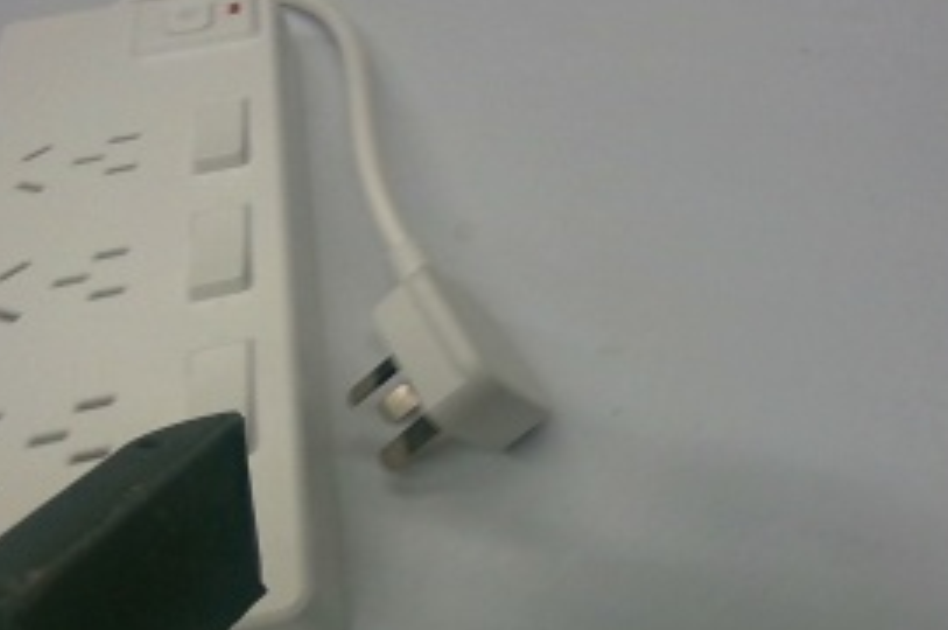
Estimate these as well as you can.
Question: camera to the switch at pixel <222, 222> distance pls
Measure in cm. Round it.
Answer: 19 cm

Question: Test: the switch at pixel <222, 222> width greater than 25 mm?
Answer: nope

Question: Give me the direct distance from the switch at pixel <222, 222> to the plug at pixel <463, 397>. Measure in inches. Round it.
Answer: 3 in

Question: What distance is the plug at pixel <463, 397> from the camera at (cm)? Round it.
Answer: 15 cm

